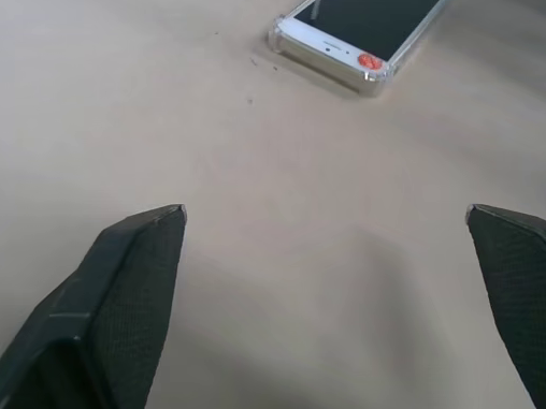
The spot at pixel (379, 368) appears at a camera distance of 0.107m.
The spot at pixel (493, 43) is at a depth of 0.215m.
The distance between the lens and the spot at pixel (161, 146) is 0.145m.
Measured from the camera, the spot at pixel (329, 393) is 0.103m away.
